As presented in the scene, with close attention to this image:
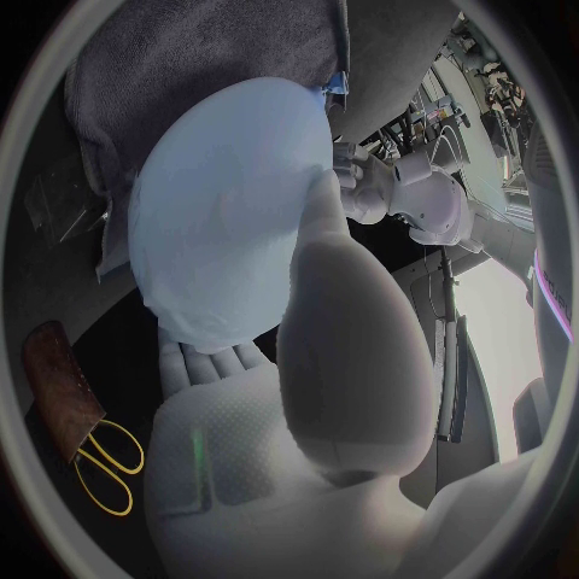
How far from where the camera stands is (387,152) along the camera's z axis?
102.9 cm

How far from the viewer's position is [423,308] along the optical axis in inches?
59.56

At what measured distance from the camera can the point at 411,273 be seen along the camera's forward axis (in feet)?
6.655
